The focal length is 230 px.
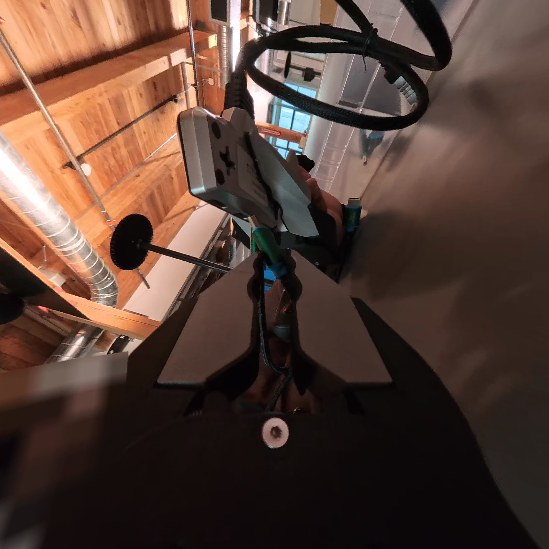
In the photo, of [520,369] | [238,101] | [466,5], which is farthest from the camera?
[466,5]

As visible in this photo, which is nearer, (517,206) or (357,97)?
(517,206)

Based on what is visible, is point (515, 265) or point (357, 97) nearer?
point (515, 265)

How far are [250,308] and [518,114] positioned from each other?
152 mm

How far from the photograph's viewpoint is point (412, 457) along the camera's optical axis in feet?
0.15

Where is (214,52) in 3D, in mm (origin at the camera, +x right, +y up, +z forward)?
(-1061, 3932, 4079)

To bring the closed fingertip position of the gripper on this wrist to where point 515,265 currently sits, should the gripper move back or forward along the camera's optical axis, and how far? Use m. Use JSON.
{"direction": "back", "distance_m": 0.065}

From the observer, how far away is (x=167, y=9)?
324.3 cm

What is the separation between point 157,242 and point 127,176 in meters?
1.18

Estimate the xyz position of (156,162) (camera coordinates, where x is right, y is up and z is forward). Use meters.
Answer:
(-1.896, 1.803, 3.711)

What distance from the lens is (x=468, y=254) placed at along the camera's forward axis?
112mm

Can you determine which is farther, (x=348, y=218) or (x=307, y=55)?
(x=307, y=55)

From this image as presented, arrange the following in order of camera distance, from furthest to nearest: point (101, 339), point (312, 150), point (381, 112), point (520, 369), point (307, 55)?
point (307, 55), point (101, 339), point (312, 150), point (381, 112), point (520, 369)

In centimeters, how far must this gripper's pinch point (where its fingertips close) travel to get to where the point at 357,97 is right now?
22.0

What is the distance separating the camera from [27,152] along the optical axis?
2.14 m

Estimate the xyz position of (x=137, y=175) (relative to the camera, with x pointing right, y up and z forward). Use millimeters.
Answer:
(-2055, 1476, 3452)

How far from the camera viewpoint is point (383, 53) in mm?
145

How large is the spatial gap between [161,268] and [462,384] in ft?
15.08

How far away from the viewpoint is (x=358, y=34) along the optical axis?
14.3 cm

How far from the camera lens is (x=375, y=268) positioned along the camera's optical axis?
217 millimetres

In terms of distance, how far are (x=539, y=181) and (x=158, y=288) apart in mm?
4380

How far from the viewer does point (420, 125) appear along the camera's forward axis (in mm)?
215

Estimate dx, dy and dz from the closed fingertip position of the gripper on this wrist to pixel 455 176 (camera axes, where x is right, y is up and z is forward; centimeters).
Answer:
(11.0, 4.6, -1.3)

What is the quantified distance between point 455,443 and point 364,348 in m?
0.03

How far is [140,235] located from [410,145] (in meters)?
1.83

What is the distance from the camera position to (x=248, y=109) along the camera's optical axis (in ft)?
0.50

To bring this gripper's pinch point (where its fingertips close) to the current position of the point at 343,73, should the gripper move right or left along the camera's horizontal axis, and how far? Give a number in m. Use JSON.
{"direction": "right", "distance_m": 0.071}
